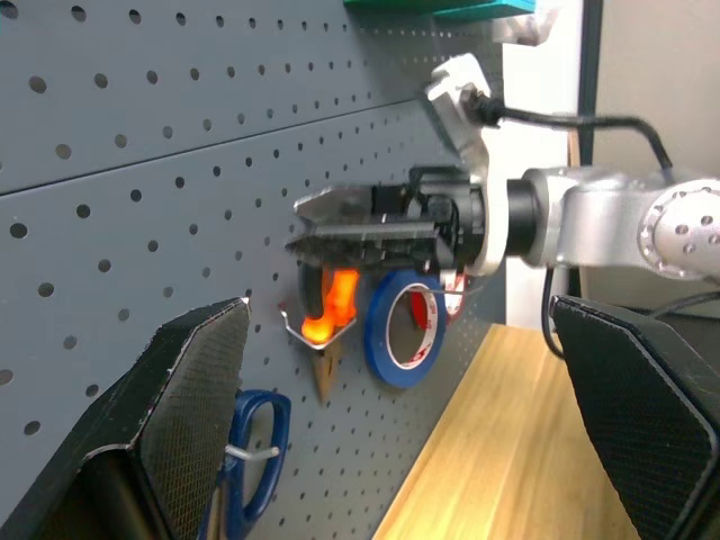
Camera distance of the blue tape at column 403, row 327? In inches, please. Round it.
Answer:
17in
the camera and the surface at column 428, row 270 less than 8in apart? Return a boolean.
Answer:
False
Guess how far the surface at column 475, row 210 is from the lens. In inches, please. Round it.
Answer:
10in
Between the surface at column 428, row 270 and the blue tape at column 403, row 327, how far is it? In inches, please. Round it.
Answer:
7in
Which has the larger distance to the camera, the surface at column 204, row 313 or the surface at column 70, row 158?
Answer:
The surface at column 70, row 158
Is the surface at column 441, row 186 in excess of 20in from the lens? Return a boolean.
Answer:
False
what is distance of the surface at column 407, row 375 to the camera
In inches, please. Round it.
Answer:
18in
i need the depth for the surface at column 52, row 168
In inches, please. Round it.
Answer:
7in
